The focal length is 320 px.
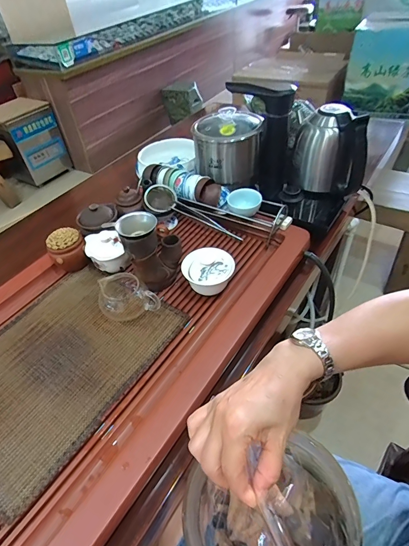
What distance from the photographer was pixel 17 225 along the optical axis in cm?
90.6

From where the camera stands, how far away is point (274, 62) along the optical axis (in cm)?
212.1

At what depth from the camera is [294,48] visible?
2186mm

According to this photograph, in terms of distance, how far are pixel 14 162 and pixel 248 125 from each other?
224.9 centimetres

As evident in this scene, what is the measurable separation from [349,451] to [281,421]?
1.115 metres

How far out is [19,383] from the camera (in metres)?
0.493

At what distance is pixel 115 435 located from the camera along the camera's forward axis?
0.437 metres

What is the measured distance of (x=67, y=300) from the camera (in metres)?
0.606

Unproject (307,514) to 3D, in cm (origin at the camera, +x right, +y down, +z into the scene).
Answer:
(11.2, 26.4, 34.4)

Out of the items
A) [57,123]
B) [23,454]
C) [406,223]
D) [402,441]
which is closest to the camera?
[23,454]

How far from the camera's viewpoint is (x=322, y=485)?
0.363 m

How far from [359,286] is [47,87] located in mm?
2426

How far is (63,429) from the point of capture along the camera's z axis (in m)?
0.440

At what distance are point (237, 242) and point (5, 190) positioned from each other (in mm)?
2305

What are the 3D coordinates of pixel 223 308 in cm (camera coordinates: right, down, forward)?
(3.3, 6.7, 59.0)

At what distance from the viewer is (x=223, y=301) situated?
598mm

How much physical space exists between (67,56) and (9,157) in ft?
2.585

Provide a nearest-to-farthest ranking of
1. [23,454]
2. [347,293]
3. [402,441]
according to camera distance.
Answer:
[23,454] < [402,441] < [347,293]

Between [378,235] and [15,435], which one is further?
[378,235]

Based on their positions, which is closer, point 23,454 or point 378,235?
point 23,454

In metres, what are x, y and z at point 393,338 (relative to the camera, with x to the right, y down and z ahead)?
(0.189, 0.067, 0.330)

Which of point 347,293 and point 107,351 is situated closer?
point 107,351

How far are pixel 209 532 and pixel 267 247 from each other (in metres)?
0.502
